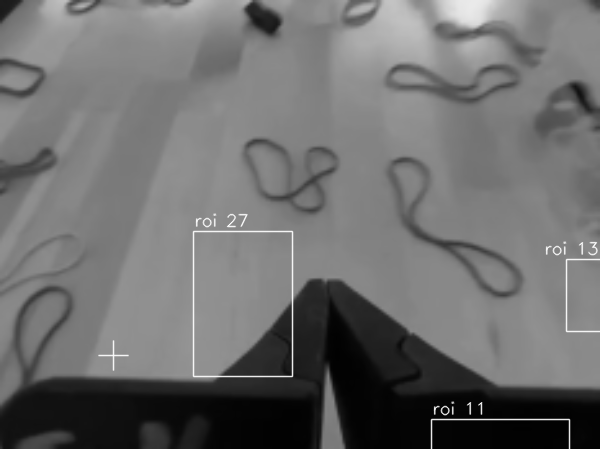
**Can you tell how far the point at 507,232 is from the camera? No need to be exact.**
About 297mm

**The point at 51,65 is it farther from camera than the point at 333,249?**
Yep

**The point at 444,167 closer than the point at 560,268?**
Nope

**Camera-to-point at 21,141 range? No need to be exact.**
About 331mm

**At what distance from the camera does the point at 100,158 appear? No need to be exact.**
About 323mm

